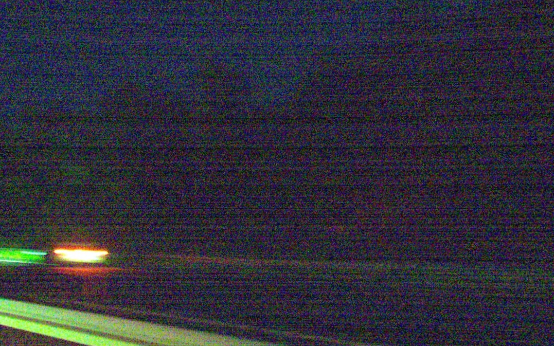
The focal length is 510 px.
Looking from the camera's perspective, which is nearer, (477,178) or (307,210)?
(477,178)

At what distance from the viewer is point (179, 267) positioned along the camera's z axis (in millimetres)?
30065

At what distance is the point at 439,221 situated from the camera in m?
26.3

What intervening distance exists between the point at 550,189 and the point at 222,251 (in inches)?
749

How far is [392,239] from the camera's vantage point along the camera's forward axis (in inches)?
1086

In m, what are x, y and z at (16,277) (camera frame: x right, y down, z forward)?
(-5.13, 1.98, 9.52)

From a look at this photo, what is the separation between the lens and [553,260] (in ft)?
75.1

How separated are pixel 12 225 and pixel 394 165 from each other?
138 feet

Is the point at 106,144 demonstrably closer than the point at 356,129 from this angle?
No

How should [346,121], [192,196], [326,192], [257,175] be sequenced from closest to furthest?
[346,121] < [326,192] < [257,175] < [192,196]

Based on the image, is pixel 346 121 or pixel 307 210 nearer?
pixel 346 121

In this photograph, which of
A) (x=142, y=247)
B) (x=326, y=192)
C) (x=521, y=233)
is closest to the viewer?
(x=521, y=233)

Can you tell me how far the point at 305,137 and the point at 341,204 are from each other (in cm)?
422

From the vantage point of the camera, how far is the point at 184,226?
3669 centimetres

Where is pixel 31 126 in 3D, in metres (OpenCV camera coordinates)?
(-24.38, -4.52, 49.47)

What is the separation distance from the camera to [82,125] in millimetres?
43351

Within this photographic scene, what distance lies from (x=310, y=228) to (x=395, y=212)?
5109 mm

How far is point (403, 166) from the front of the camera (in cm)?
2684

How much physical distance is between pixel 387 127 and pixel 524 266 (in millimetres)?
9304

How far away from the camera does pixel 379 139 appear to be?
90.2ft

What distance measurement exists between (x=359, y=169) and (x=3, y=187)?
44125mm

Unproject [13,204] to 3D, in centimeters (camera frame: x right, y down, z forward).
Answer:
(-2839, 316, 5278)

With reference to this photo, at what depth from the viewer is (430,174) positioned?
26.2 metres
